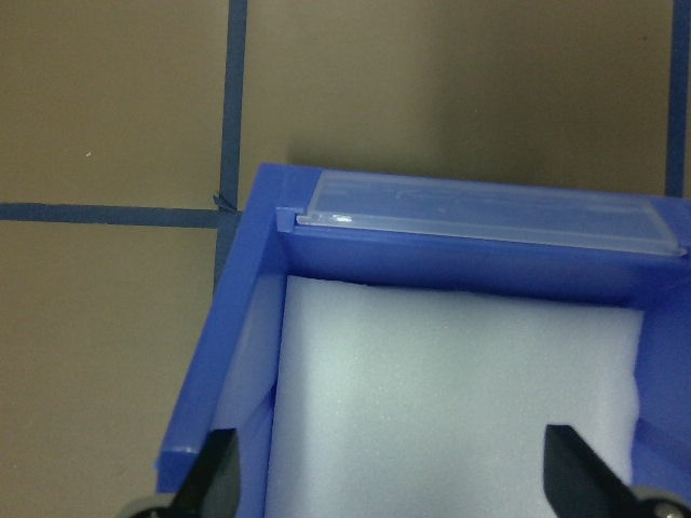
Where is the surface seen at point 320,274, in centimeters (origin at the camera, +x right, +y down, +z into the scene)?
(-1.4, 0.7, 23.9)

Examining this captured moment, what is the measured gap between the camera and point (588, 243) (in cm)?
19.9

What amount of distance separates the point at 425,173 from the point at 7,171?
230 mm

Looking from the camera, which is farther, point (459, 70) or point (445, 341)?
point (459, 70)

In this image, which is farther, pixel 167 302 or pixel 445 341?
pixel 167 302

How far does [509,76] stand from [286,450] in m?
0.22

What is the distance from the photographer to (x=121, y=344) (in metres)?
0.27

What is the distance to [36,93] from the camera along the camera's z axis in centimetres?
27.4

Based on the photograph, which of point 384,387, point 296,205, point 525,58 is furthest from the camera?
point 525,58

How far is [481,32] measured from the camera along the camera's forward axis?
268mm

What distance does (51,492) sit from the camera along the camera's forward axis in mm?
273

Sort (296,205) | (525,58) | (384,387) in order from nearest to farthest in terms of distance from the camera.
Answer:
(296,205)
(384,387)
(525,58)

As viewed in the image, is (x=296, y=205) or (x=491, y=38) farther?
(x=491, y=38)

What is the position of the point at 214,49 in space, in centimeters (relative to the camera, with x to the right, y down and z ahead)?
(-7.4, -11.5, 27.2)

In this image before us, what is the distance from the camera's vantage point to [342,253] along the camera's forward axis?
8.51 inches

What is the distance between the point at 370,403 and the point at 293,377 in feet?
0.13

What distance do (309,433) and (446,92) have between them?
0.619 feet

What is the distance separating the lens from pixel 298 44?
0.27 metres

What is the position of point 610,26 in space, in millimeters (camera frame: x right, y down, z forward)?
(139, -125, 266)

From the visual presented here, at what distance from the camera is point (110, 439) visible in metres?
0.27

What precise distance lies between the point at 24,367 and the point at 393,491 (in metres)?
0.21

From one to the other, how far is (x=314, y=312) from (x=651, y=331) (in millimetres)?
154

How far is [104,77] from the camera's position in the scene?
10.77 inches
